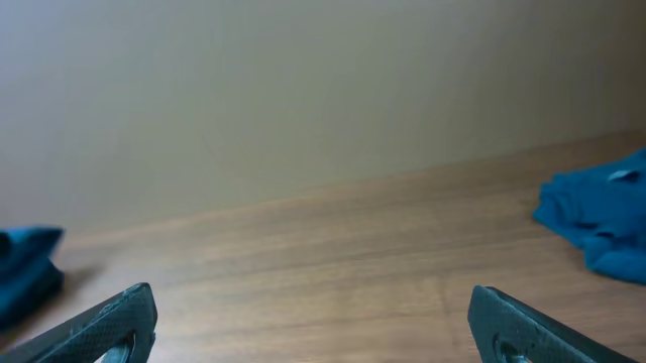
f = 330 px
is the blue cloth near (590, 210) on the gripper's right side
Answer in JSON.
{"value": true}
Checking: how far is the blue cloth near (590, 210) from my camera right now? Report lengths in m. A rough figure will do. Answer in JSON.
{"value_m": 0.36}
